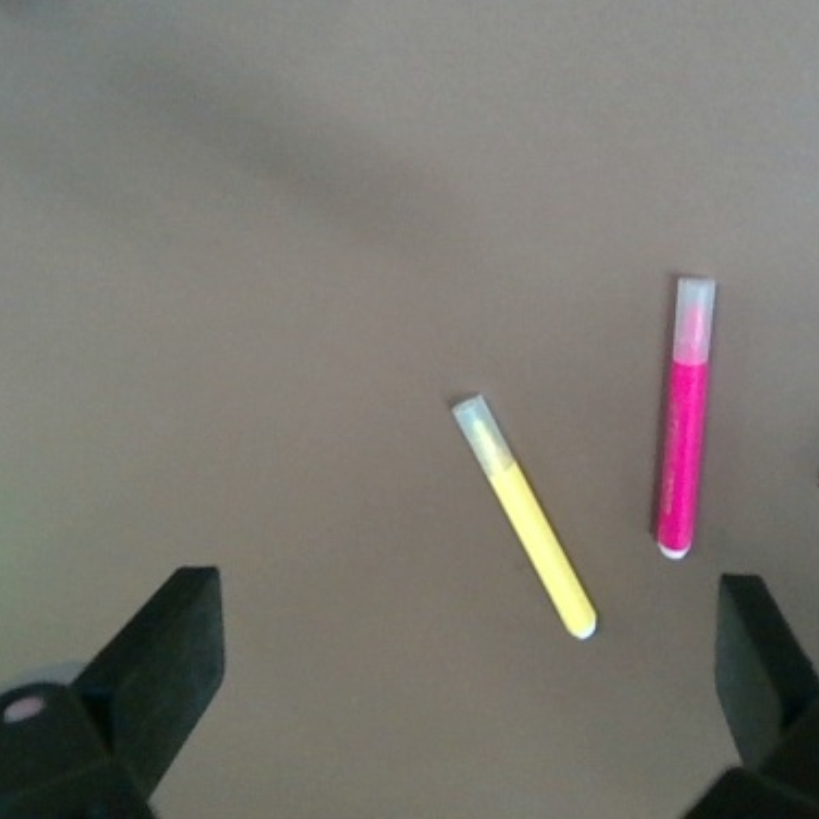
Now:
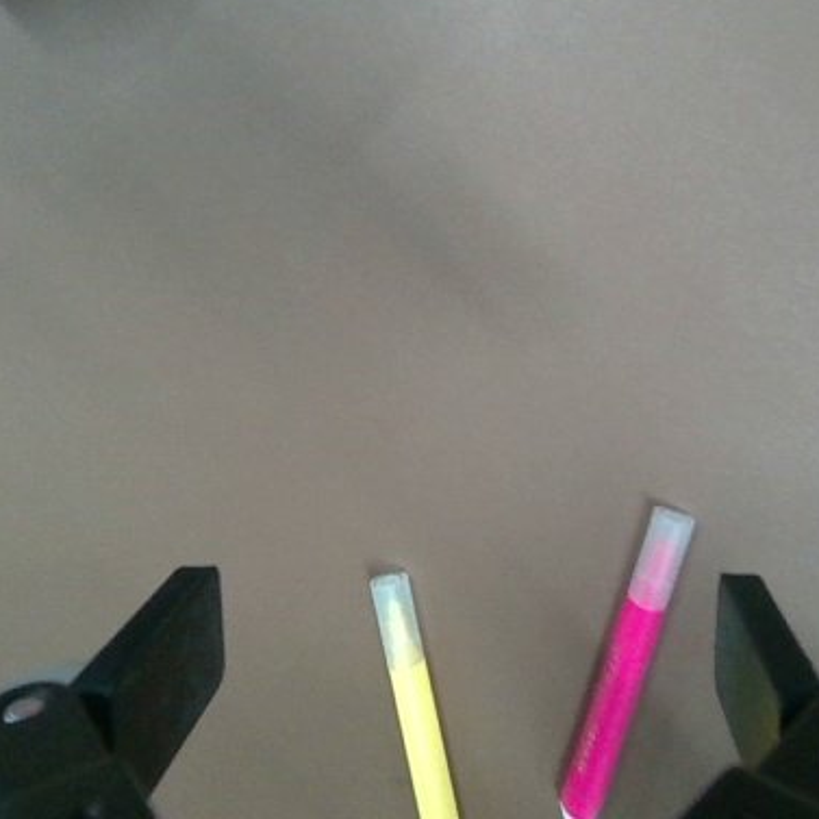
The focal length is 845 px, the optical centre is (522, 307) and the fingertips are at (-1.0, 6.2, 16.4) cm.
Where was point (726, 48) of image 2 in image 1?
out of view
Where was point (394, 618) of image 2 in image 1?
[480, 434]
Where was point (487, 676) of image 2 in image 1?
[571, 460]
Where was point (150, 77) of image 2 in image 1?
[121, 16]
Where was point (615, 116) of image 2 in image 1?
out of view
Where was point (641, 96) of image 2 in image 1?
out of view
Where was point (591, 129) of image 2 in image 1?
out of view
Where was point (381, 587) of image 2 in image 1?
[462, 412]
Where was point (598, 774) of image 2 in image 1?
[683, 511]
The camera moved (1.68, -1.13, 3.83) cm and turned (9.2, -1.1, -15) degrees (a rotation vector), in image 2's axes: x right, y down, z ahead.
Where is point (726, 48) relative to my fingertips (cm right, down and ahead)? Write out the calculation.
Match in image 1: out of view, so can't triangulate
Estimated depth: about 29.4 cm
Right of the camera = (x - centre x) * depth / focal length = (726 - 522) * 29.4 / 845 = 7.1 cm
Down from the camera = (y - centre y) * depth / focal length = (48 - 307) * 29.4 / 845 = -9.0 cm
Offset = (right, down, depth) - fingertips = (7.1, -9.0, 29.4) - (-1.0, 6.2, 16.4) = (8.1, -15.2, 13.0) cm
Would the fingertips close on that exact spot? no
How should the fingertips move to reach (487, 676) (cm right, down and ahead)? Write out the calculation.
Match in image 1: (571, 460)
Lens distortion: small
Without the rotation = (571, 460) rotated by (-9.2, 1.1, 15) degrees = (528, 614)
Shift in y = 614 - 676 = -62 px
Pixels from centre = 614 - 307 = 307 px
Depth = (focal length * move down - pixels from centre * move ahead) / shift = (845 * (-1.13) - 307 * 3.83) / (-62) = (-954.85 - 1175.81) / (-62) = -2130.66 / (-62) = 34.4 cm
Right of the camera = (x - centre x) * depth / focal length = (487 - 522) * 34.4 / 845 = -1.4 cm
Down from the camera = (y - centre y) * depth / focal length = (676 - 307) * 34.4 / 845 = 15.0 cm
Offset = (right, down, depth) - fingertips = (-1.4, 15.0, 34.4) - (-1.0, 6.2, 16.4) = (-0.4, 8.8, 18.0) cm
Would the fingertips close on that exact spot? no
